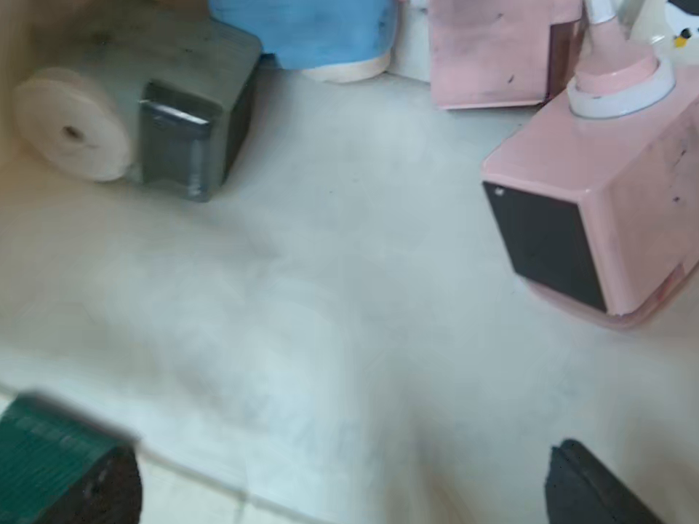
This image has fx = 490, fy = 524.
Question: Which sideways direction, left or right, would bring the gripper nearer to the pink sharpener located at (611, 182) as the camera sees it?
Answer: Right.

Question: Which way does the pink sharpener travel if it's shoved outward, away from the photo's middle, right or left?
Answer: Right.

